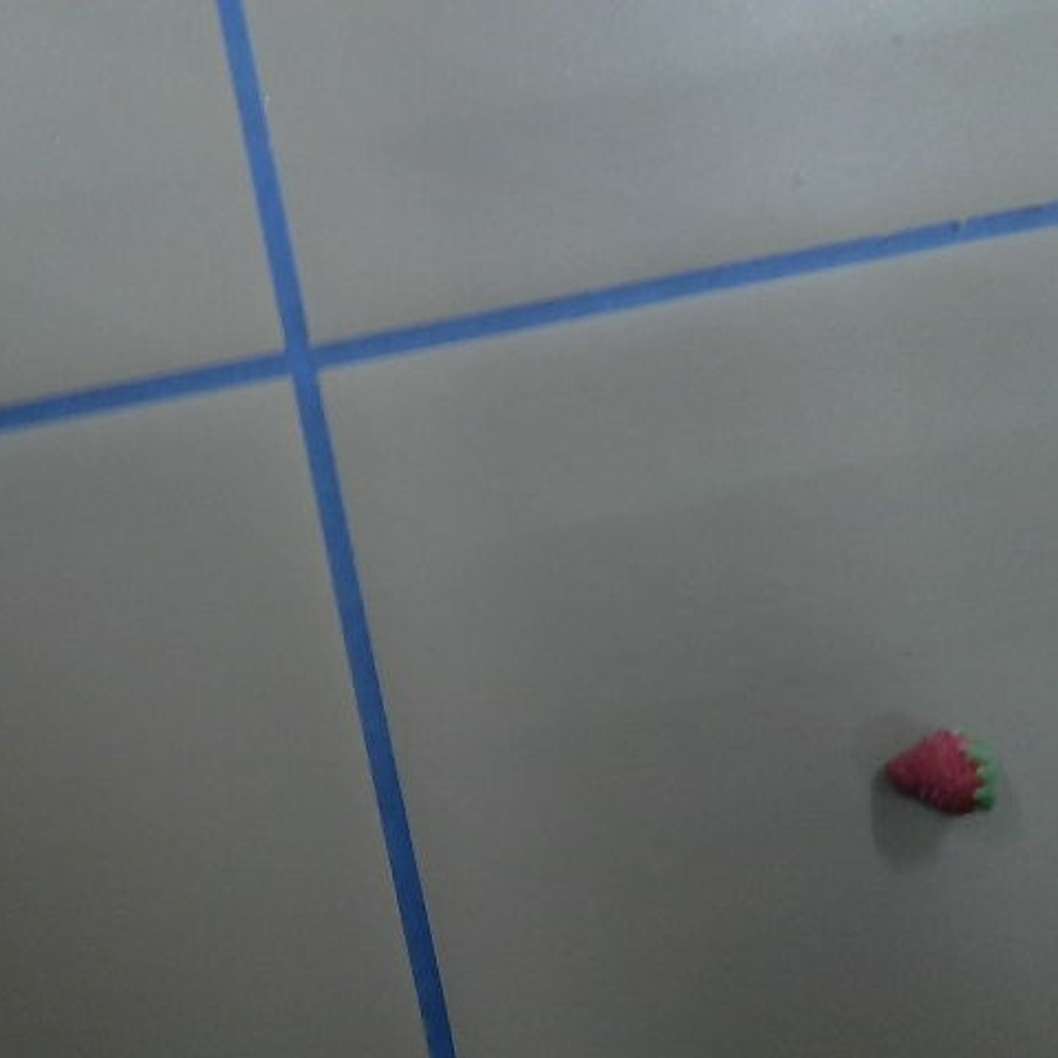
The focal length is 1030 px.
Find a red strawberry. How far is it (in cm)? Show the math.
Position in the image: (948, 772)
Edge pixels: (930, 802), (963, 737)
Apparent size = √((963 − 930)² + (802 − 737)²) = 73 px
True size ≈ 2.6 cm
Distance from the camera = focal length × true size / apparent size = 1030 × 2.6 / 73 = 36.7 cm
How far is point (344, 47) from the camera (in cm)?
39.9
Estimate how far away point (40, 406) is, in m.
0.39
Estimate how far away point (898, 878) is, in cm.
39.2
